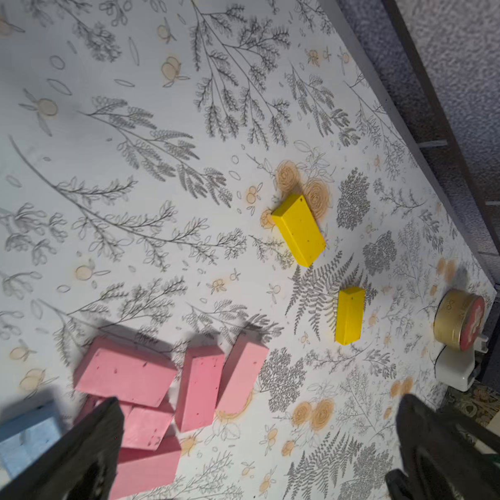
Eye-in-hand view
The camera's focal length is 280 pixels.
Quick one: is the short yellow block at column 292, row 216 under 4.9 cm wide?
Yes
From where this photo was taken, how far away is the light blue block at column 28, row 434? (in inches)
6.4 in
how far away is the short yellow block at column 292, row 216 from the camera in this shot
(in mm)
245 mm
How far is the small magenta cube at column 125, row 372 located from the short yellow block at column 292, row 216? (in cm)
16.8 cm
